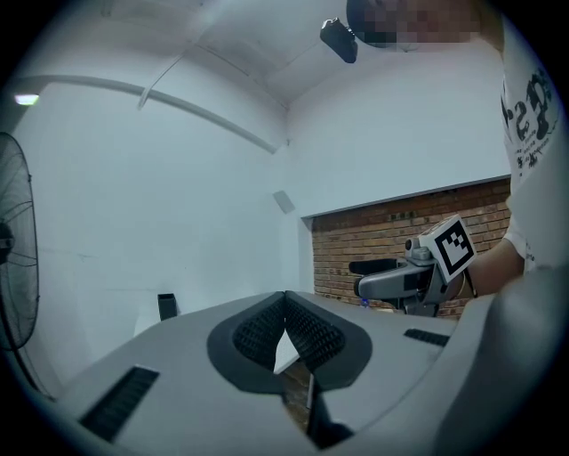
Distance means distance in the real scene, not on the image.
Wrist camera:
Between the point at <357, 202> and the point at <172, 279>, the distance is 139.8 centimetres.
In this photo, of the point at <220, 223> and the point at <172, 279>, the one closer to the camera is the point at <172, 279>.
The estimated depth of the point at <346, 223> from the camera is 118.0 centimetres.
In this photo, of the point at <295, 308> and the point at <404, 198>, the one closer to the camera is the point at <295, 308>.
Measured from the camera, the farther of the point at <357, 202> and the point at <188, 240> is the point at <357, 202>.
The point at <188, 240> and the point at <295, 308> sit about 87.0 centimetres from each other.
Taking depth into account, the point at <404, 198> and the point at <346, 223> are 54.1 centimetres apart.
